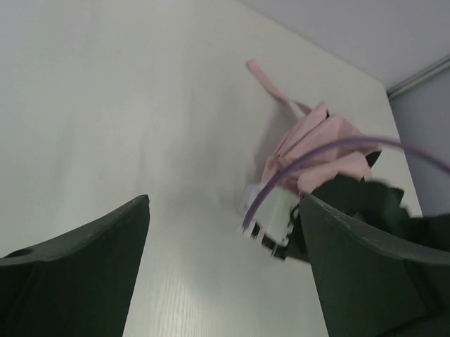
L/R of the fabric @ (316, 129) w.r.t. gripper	right
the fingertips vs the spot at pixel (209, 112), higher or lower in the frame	lower
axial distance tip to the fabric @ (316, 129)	26.3 cm
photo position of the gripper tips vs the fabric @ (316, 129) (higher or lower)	lower
